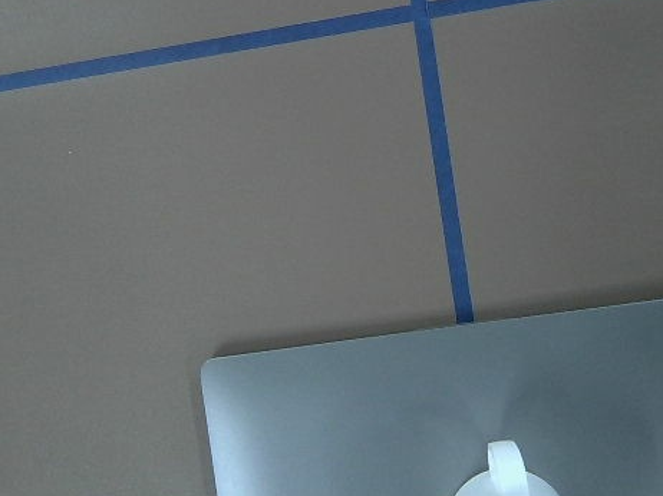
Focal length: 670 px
The spot at pixel (x=356, y=373) lies at roughly 39 cm from the camera.
From where the picture was taken, the spot at pixel (x=599, y=169) is about 38 cm away.
The camera is separated from the spot at pixel (x=551, y=148) by 38 cm.
The distance between the lens and the spot at pixel (x=277, y=324) is 40 cm.
distance from the spot at pixel (x=218, y=152) to the spot at pixel (x=63, y=113) is roughly 10 cm
From the viewpoint of this photo, the spot at pixel (x=218, y=152) is 40 cm away.
